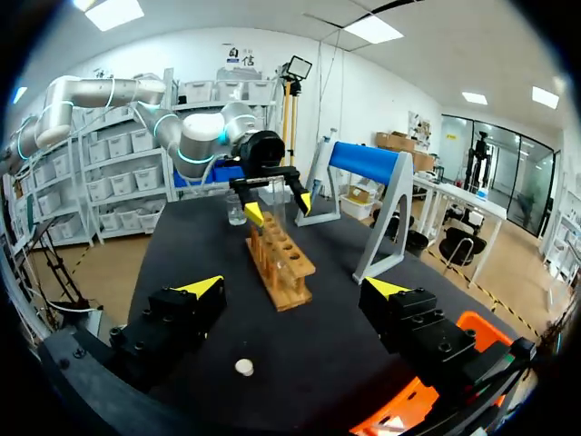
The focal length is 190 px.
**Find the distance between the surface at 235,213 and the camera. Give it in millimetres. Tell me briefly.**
The z-distance from the camera to the surface at 235,213 is 575 millimetres.

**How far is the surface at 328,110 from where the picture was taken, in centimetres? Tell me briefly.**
The surface at 328,110 has a depth from the camera of 264 centimetres.

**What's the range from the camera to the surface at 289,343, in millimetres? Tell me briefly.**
From the viewpoint of this photo, the surface at 289,343 is 246 millimetres away.

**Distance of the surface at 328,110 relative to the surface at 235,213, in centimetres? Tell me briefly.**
The surface at 328,110 lies at a distance from the surface at 235,213 of about 269 centimetres.

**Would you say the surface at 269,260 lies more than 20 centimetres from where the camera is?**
Yes

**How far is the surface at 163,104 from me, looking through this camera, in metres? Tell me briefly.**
The distance between the lens and the surface at 163,104 is 1.31 metres.

